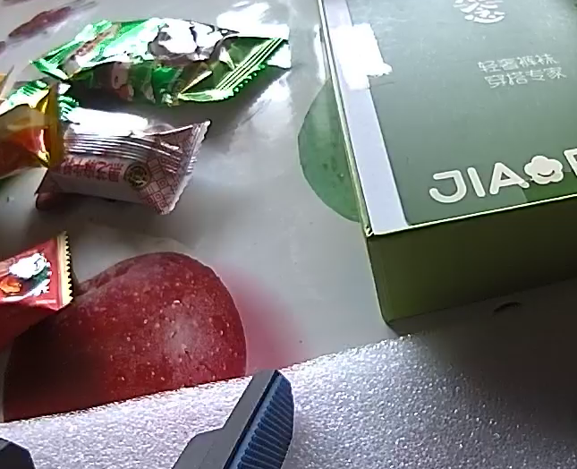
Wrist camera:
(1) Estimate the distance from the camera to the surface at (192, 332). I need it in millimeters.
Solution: About 152mm from the camera.
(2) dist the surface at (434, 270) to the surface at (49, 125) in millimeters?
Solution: Approximately 152mm.
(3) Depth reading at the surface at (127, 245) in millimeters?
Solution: That's 178mm.
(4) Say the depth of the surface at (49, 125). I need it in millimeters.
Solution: 194mm or so.
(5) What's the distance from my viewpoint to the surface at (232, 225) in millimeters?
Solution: That's 174mm.
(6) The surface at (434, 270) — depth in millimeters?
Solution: Roughly 125mm from the viewpoint.
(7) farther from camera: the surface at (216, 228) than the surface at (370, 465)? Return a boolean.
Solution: true
